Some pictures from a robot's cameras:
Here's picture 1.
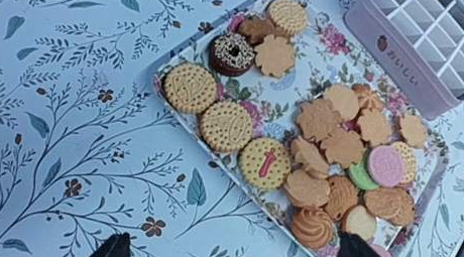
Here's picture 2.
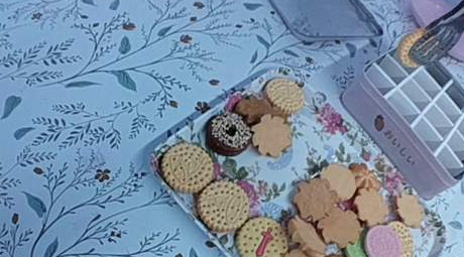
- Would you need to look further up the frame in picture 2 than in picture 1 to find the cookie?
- no
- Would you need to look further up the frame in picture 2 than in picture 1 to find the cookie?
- no
